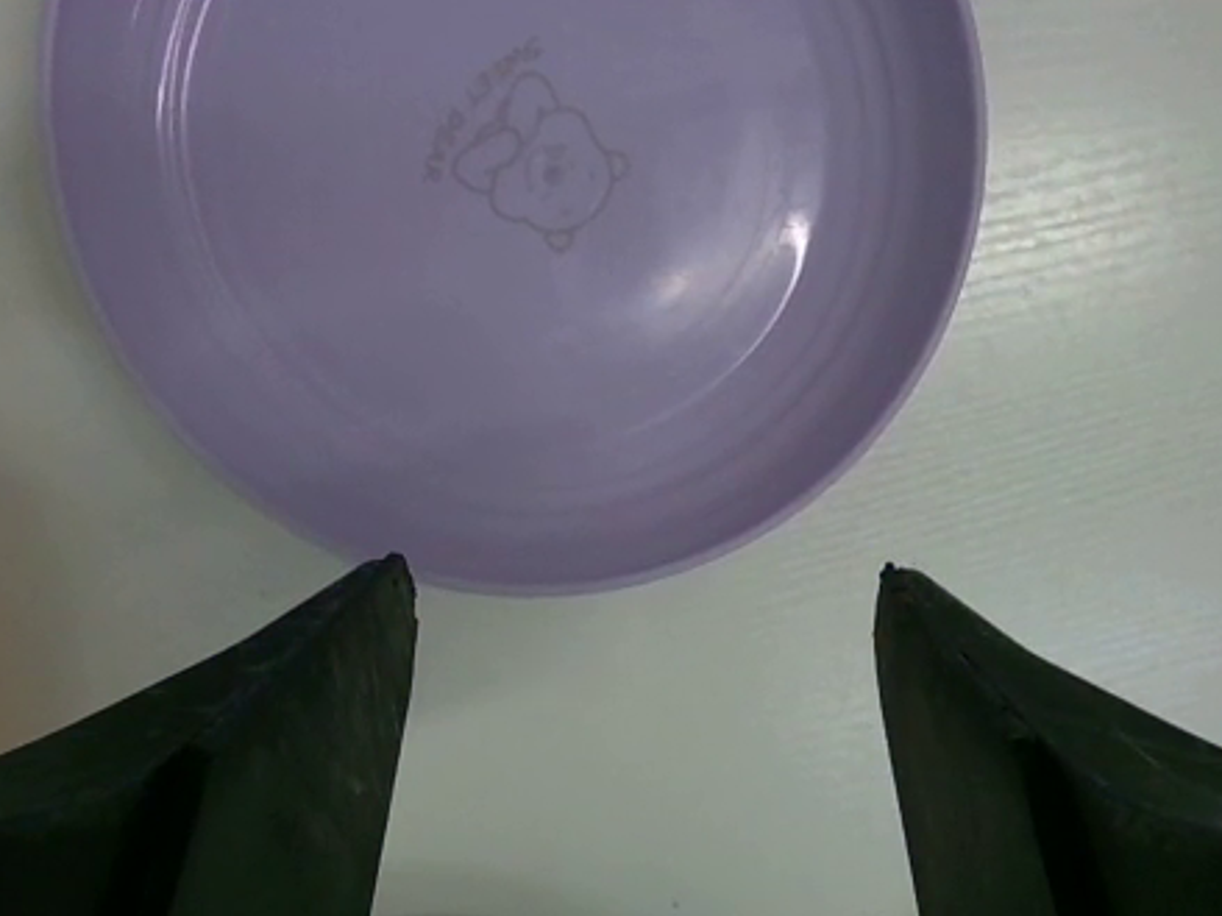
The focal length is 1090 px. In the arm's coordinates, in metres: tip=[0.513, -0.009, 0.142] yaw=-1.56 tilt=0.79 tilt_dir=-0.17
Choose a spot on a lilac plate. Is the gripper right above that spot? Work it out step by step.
Lilac plate: at (519, 135)
Spot straight below the gripper: (585, 484)
Error right in the picture ~ -0.014 m
Error up in the picture ~ 0.082 m
Picture right, in the arm's axes = (cos(yaw), sin(yaw)) = (cos(-1.56), sin(-1.56)) = (0.011, -1.000)
Picture up, in the arm's axes = (-sin(yaw), cos(yaw)) = (1.000, 0.011)
Move = error right * picture right + error up * picture up = -0.014 * (0.011, -1.000) + 0.082 * (1.000, 0.011) = (0.082, 0.015) m
Target = tip + move = (0.513, -0.009) + (0.082, 0.015) = (0.595, 0.006) m
Distance to move = sqrt(0.082**2 + 0.015**2) = 0.083 m
Lined up (within 0.02 m)? 0.083 >= 0.02, so no
